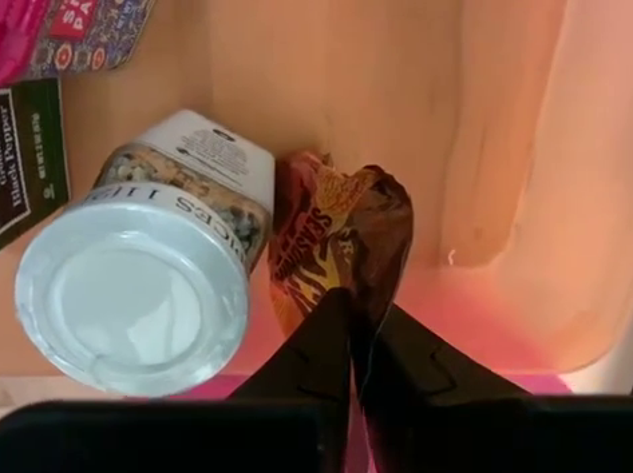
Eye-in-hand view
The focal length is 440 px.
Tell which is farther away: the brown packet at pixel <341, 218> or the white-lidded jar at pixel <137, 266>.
The farther one is the brown packet.
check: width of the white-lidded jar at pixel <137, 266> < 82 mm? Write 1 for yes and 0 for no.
1
